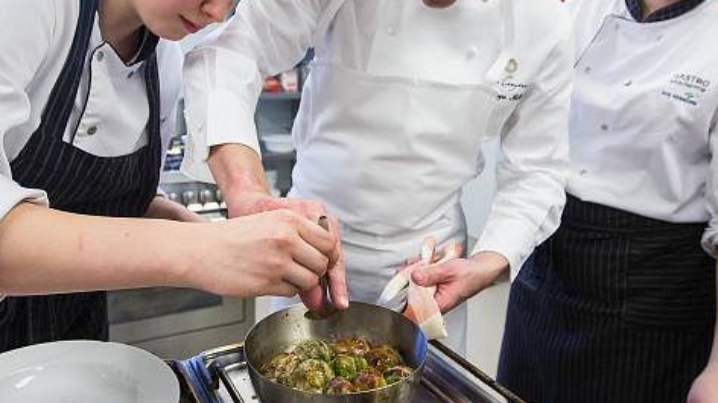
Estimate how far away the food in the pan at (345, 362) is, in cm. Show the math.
Endpoints: (259, 369), (406, 363)
Actual size ≈ 19.0 cm
Size in pixels = √((406 − 259)² + (369 − 363)²) = 147 px
Focal length ≈ 590 px
Depth = focal length × actual size ÷ size in pixels = 590 × 19.0 ÷ 147 = 76.3 cm
